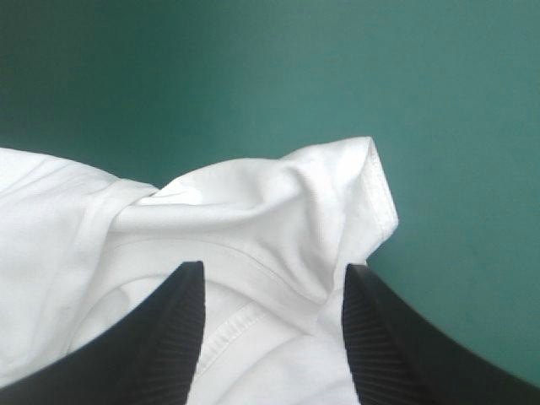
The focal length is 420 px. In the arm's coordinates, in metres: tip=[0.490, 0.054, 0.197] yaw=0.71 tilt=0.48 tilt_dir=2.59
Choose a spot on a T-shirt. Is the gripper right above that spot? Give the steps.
T-shirt: pixel (254, 212)
Where the gripper would land: (298, 262)
Error right in the image ≈ -0.022 m
Error up in the image ≈ 0.025 m
Image right, in the arm's axes = (cos(yaw), sin(yaw)) = (cos(0.71), sin(0.71)) = (0.758, 0.652)
Image up, in the arm's axes = (-sin(yaw), cos(yaw)) = (-0.652, 0.758)
Move = error right × image right + error up × image up = -0.022 × (0.758, 0.652) + 0.025 × (-0.652, 0.758) = (-0.033, 0.005) m
New position = tip + move = (0.490, 0.054) + (-0.033, 0.005) = (0.457, 0.059) m
Length of the move = √((-0.033)² + 0.005²) = 0.033 m
Lined up (within 0.02 m)? 0.033 ≥ 0.02, so no
